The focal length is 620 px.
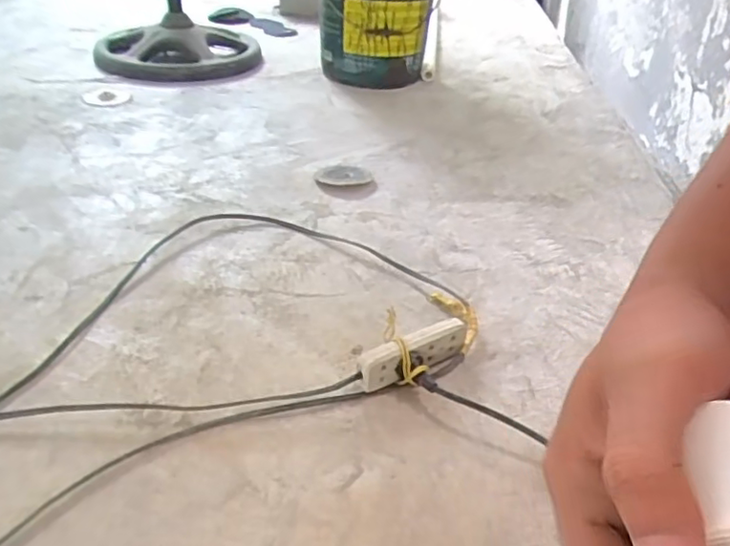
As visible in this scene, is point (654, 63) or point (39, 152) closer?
point (39, 152)

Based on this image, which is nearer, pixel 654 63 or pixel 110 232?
pixel 110 232

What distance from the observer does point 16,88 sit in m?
1.322

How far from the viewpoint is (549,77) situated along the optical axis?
1666mm

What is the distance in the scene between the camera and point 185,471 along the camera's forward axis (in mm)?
566

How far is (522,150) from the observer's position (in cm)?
126.7

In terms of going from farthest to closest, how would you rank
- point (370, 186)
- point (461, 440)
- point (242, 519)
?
point (370, 186), point (461, 440), point (242, 519)

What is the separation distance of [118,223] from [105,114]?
17.74 inches

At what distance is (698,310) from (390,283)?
62.1 centimetres

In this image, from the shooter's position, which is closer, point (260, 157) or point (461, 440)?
point (461, 440)

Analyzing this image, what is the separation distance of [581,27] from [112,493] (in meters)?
2.561

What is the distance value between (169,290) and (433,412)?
369 mm

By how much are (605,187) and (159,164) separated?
0.799 meters

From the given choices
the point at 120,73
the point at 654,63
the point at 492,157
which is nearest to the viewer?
the point at 492,157

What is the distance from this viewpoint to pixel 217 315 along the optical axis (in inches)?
29.78

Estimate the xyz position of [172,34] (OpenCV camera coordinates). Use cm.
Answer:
(-47.0, -58.2, 150.8)

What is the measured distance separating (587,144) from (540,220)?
1.271ft

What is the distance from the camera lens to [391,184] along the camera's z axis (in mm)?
1086

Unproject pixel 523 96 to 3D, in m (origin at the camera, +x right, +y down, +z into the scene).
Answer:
(0.388, -0.432, 1.513)

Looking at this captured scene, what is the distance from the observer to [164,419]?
61.3 centimetres

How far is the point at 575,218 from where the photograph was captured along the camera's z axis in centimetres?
104.1

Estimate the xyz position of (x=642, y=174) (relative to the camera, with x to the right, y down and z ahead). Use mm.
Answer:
(524, -187, 1166)

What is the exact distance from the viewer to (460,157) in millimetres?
1203
